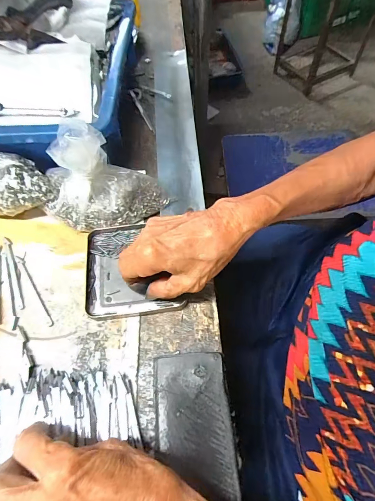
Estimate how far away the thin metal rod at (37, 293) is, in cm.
30.6
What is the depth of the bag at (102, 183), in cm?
29.6
